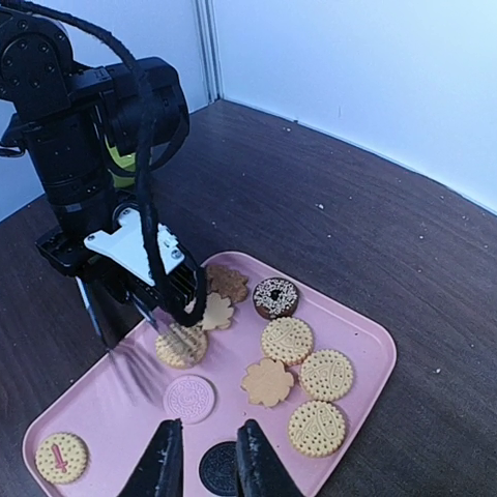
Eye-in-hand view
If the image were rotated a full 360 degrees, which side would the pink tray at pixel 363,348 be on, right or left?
right
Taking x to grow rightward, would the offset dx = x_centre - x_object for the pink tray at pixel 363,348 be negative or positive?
negative
